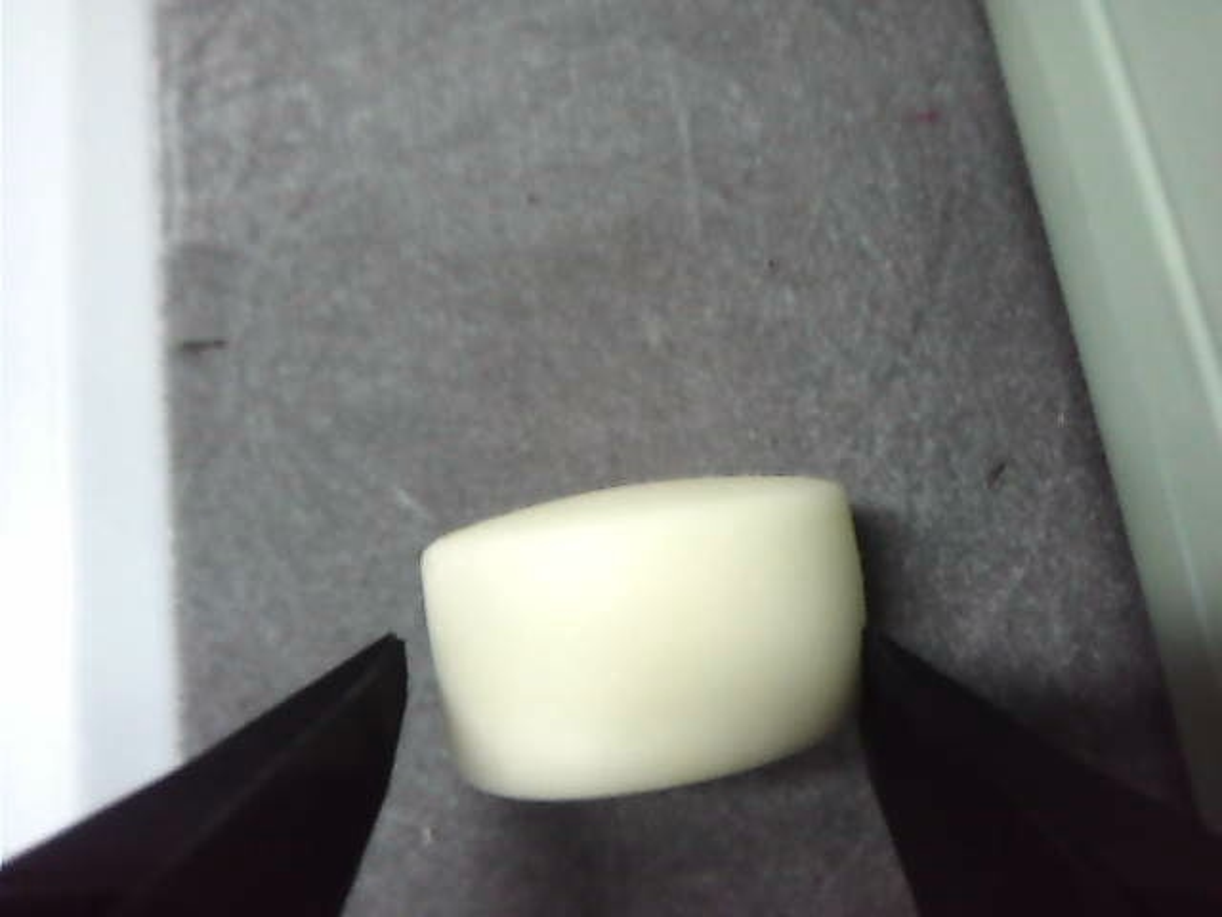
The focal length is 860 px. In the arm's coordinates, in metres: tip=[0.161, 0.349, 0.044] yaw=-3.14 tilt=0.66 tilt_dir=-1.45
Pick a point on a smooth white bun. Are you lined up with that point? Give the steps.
Smooth white bun: at (640, 633)
Spot straight below the gripper: (633, 662)
Offset right in the picture ~ 0.003 m
Offset up in the picture ~ 0.003 m
Picture right, in the arm's axes = (cos(yaw), sin(yaw)) = (cos(-3.14), sin(-3.14)) = (-1.000, -0.002)
Picture up, in the arm's axes = (-sin(yaw), cos(yaw)) = (0.002, -1.000)
Move = offset right * picture right + offset up * picture up = 0.003 * (-1.000, -0.002) + 0.003 * (0.002, -1.000) = (-0.003, -0.003) m
Goal = tip + move = (0.161, 0.349) + (-0.003, -0.003) = (0.158, 0.346) m
Distance to move = sqrt((-0.003)**2 + (-0.003)**2) = 0.004 m
Lined up (within 0.02 m)? 0.004 < 0.02, so yes
